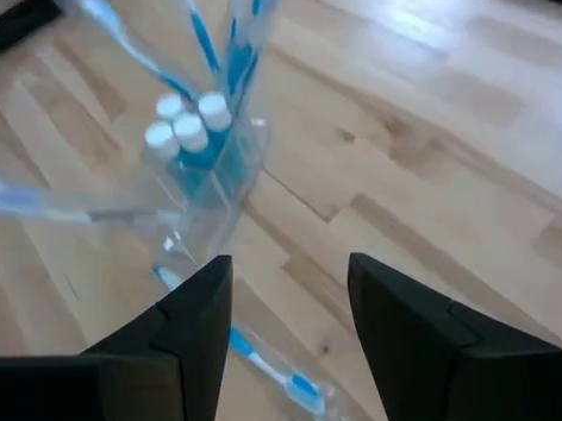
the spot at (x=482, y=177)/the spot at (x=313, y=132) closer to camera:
The spot at (x=482, y=177)
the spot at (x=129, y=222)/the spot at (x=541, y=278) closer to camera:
The spot at (x=541, y=278)
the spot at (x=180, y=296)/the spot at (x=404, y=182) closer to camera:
The spot at (x=180, y=296)
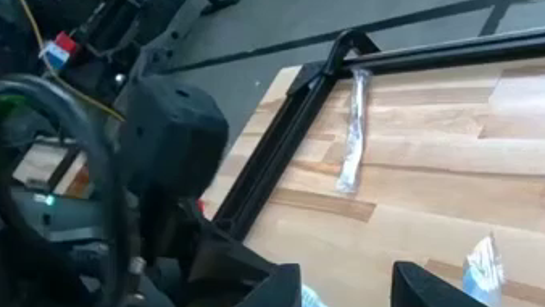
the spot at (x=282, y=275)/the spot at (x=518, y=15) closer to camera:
The spot at (x=282, y=275)
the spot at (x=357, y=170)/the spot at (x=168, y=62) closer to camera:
The spot at (x=357, y=170)
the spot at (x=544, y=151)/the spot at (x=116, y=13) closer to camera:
The spot at (x=544, y=151)
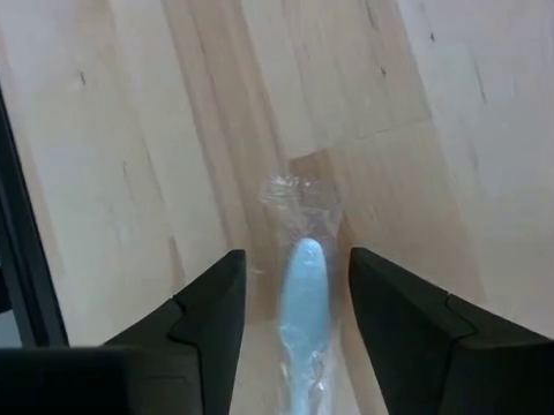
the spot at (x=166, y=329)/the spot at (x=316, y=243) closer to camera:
The spot at (x=166, y=329)
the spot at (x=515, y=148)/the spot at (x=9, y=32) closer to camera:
The spot at (x=515, y=148)
